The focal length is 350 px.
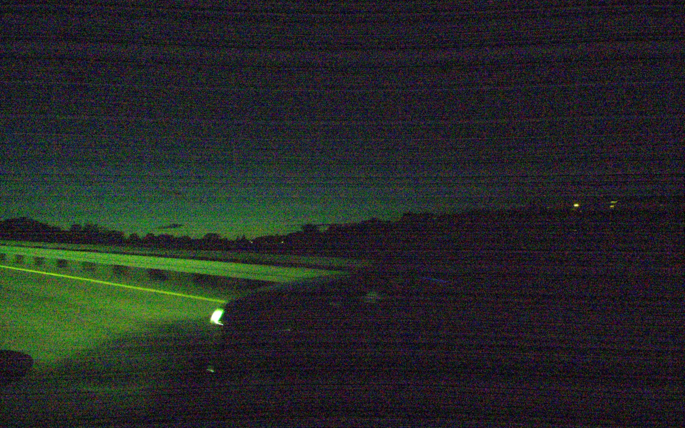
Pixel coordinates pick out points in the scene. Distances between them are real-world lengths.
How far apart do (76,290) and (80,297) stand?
0.89m

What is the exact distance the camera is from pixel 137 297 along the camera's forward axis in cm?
729

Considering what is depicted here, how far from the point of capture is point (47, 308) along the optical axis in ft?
21.0

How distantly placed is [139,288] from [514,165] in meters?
8.40

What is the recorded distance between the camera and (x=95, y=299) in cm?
714

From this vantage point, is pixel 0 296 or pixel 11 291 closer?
pixel 0 296

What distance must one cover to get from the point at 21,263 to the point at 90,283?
7.80 meters

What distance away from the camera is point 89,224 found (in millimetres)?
67453

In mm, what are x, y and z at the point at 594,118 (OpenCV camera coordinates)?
(1349, -524, 1880)

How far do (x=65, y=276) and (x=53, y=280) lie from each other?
67 cm

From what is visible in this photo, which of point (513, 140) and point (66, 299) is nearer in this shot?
point (513, 140)

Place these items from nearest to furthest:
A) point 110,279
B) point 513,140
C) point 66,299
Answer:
point 513,140 → point 66,299 → point 110,279

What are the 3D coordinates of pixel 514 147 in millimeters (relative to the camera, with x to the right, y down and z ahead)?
(2522, -1031, 5157)

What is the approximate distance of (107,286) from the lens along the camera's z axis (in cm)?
855

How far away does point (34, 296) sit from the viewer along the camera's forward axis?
7.43 meters

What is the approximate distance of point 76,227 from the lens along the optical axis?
65.9 metres

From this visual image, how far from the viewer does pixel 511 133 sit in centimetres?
512

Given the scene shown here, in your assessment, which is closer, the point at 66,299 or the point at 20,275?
the point at 66,299

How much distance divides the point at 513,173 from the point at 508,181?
0.16m

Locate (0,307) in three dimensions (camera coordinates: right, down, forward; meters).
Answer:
(-6.34, 1.54, 6.50)

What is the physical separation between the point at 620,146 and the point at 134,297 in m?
8.19

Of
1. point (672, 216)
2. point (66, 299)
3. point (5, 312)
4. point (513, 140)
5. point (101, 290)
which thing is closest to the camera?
point (513, 140)

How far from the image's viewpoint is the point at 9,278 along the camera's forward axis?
9840 millimetres
